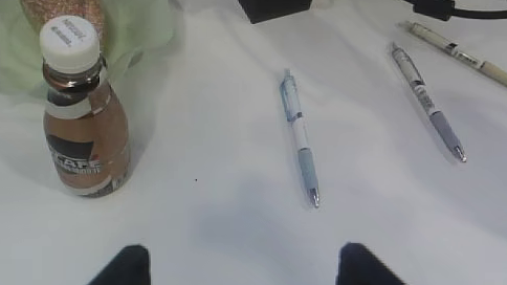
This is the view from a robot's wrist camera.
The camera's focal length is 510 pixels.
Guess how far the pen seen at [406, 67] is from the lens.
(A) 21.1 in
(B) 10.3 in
A
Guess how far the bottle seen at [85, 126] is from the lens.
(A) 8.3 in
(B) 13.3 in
B
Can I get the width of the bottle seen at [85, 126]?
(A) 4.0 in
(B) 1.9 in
B
